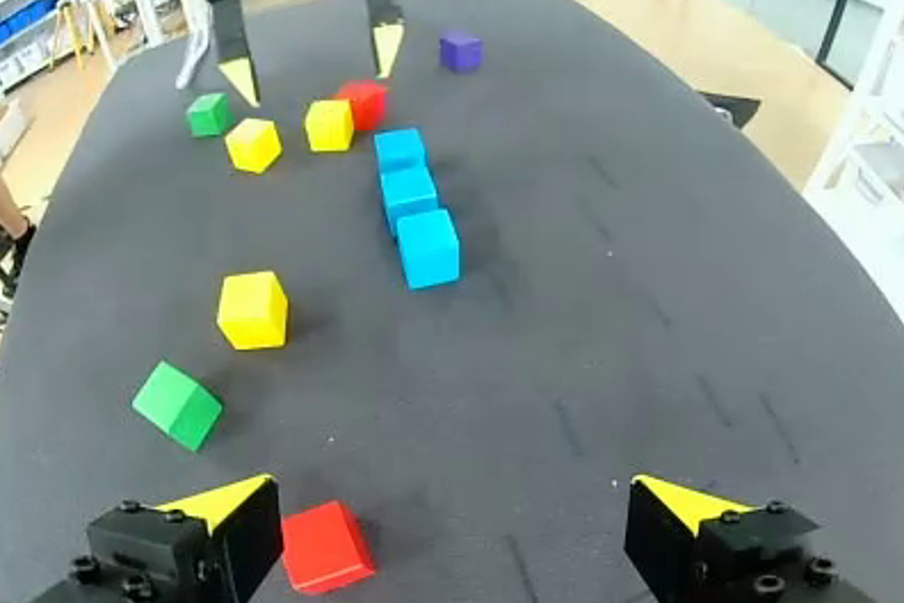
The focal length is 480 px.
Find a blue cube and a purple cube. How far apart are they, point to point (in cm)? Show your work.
Blue cube: pixel (428, 240), depth ≈ 25.8 cm
Purple cube: pixel (459, 46), depth ≈ 41.1 cm
Difference across the image ≈ 21.6 cm
Depth difference = 41.1 - 25.8 = 15.3 cm
Total distance = sqrt(difference across the image^2 + depth difference^2) = sqrt(21.6^2 + 15.3^2) = 26.5 cm
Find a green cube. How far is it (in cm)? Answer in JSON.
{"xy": [170, 400], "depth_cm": 19.8}
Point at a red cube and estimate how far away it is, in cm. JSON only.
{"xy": [327, 558], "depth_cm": 16.3}
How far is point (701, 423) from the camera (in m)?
0.229
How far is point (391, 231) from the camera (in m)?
0.298
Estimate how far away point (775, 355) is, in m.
0.253
